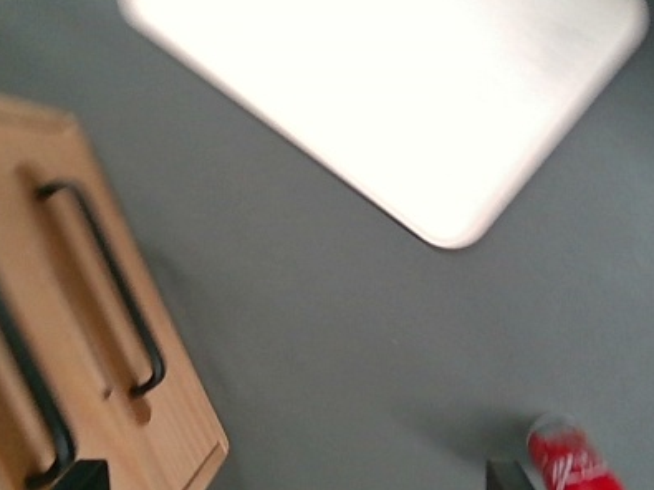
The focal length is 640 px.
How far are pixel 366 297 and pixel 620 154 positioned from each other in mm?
250

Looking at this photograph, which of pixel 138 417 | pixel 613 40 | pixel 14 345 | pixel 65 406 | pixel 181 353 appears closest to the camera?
pixel 14 345

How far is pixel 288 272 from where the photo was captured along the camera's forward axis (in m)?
0.58

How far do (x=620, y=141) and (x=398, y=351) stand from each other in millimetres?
264

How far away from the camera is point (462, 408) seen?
0.57 meters

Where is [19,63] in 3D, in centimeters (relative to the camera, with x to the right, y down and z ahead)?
(-28.5, -16.8, 59.0)

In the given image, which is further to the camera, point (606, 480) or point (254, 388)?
point (254, 388)

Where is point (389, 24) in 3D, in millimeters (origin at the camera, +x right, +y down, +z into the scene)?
(54, -191, 552)

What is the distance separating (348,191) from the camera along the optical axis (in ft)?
1.87

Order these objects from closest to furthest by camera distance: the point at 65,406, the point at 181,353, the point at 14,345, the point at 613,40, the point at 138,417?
the point at 14,345
the point at 65,406
the point at 138,417
the point at 613,40
the point at 181,353

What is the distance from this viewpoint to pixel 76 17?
1.906ft

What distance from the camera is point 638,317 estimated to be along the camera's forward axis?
1.809ft

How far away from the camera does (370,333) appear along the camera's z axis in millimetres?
578

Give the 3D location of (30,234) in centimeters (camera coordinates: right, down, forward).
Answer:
(-20.3, -0.7, 43.6)

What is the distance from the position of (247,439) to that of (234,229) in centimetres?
19.9

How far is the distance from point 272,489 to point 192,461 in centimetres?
11.2

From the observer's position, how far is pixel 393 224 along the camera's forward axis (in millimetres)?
567

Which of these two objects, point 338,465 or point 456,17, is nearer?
point 456,17

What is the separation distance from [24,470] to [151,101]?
1.161ft

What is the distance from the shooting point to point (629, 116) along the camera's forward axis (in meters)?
0.54

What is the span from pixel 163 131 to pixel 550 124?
1.123 feet

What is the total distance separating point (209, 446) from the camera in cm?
56.5

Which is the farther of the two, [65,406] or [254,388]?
[254,388]
